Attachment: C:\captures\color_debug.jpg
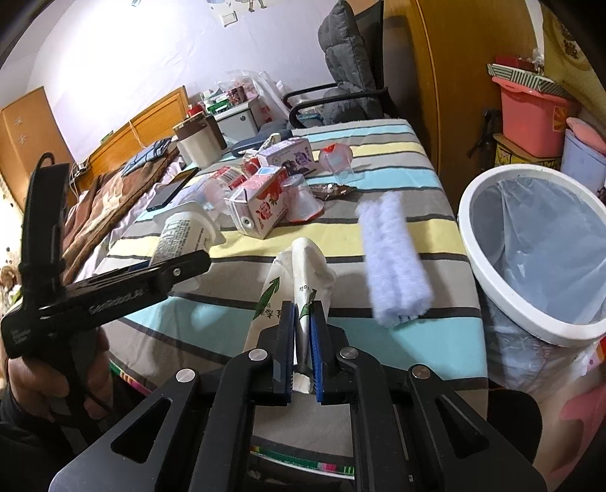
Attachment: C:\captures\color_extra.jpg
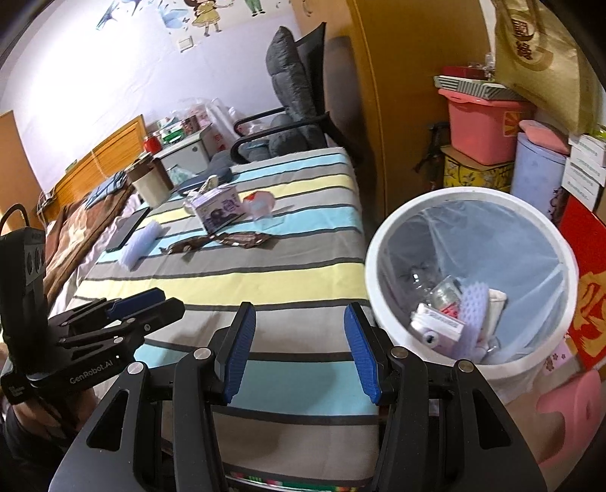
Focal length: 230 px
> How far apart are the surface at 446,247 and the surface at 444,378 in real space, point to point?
It comes to 0.279 metres.
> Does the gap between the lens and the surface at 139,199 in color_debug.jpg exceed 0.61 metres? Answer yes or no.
yes
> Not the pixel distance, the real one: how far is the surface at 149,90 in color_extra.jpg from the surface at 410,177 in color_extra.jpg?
roughly 1.507 metres
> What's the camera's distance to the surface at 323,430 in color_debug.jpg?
The surface at 323,430 in color_debug.jpg sits about 0.104 metres away.
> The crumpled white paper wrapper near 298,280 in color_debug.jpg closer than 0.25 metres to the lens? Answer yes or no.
yes
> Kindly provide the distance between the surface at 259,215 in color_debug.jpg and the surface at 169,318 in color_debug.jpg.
Roughly 0.139 metres.
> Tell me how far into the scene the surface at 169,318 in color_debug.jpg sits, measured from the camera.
That's 0.201 metres.
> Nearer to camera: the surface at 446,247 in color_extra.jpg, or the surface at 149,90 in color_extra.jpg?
The surface at 446,247 in color_extra.jpg, by the look of it.
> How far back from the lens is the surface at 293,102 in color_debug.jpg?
Roughly 1.014 metres.
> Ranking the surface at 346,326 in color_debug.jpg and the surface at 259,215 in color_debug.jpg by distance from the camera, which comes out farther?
The surface at 259,215 in color_debug.jpg is the more distant one.
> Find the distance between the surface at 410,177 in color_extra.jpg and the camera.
About 0.703 metres.
